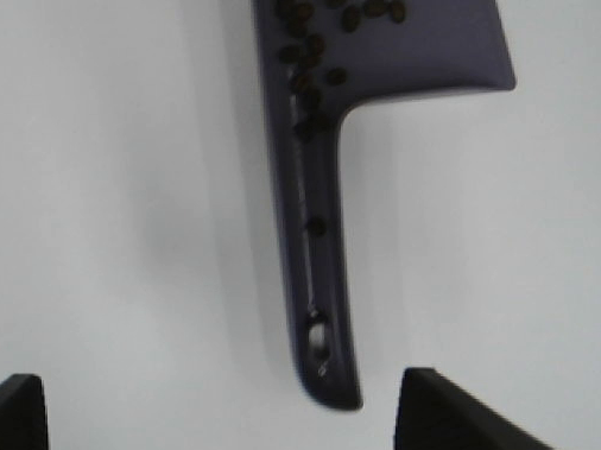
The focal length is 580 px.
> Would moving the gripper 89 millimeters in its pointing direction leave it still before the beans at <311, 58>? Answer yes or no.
yes
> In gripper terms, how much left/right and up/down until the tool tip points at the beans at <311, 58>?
45 millimeters to the right; 63 millimeters up
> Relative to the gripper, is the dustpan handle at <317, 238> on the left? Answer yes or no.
no
